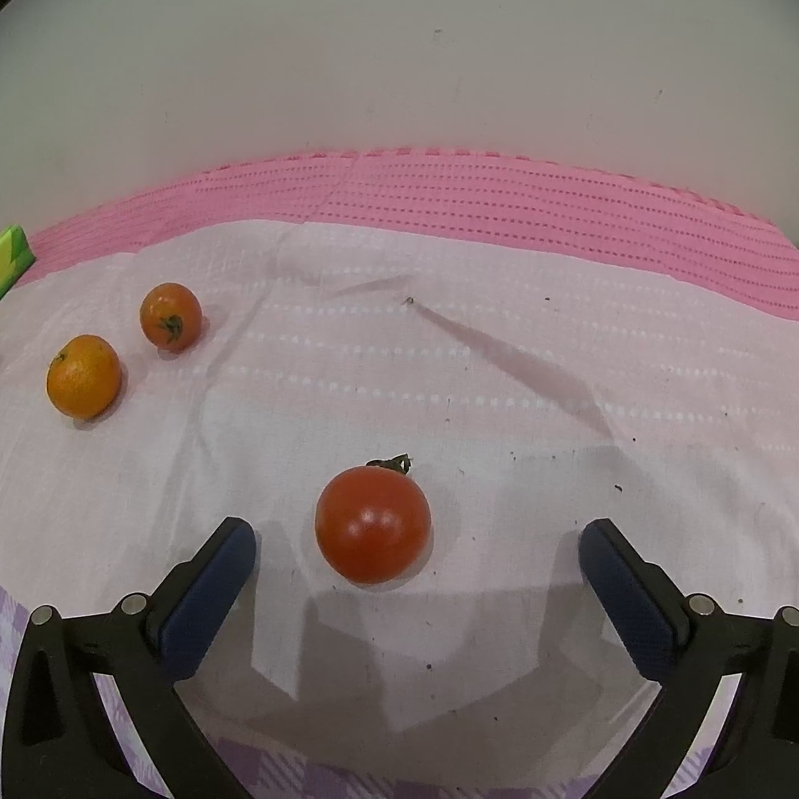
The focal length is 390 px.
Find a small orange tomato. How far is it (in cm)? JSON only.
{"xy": [169, 312], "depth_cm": 13.7}
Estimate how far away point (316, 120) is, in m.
0.26
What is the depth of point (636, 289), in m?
0.18
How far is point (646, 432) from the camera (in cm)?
12.1
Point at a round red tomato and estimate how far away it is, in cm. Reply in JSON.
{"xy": [374, 517], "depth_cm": 8.8}
